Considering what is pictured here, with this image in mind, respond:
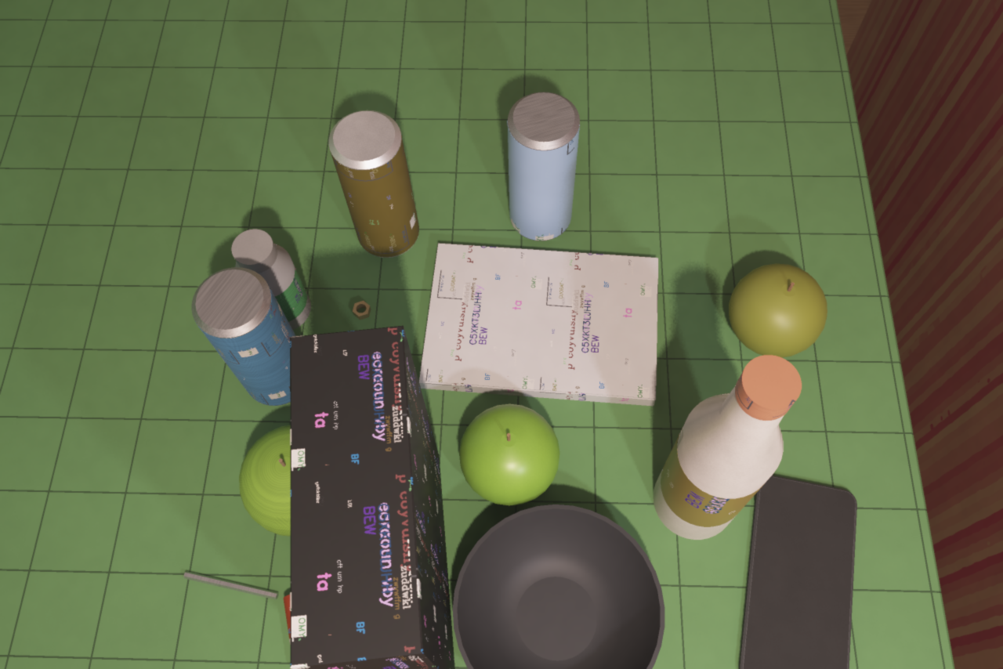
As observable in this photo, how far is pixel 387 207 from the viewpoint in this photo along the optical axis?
2.267 feet

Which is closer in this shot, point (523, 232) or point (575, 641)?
point (575, 641)

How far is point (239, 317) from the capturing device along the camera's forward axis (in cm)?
59.0

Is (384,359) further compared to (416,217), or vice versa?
(416,217)

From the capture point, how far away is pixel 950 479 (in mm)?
1048

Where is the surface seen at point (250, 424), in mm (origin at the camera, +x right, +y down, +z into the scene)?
(-196, 70, 700)

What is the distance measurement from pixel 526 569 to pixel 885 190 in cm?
88.2

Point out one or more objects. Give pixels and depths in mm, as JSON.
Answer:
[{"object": "bowl", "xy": [558, 595], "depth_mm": 636}]

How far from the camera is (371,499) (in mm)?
438

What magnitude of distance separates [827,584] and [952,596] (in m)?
0.518

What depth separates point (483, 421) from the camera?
2.080 ft

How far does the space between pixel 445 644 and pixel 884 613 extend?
31.3 centimetres

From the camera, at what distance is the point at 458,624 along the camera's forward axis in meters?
0.589

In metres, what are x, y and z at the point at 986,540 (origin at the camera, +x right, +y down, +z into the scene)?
(0.521, 0.222, 0.964)

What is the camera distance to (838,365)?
0.711 m

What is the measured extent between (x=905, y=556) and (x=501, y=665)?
30.1cm

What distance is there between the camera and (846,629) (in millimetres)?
618

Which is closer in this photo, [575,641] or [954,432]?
[575,641]
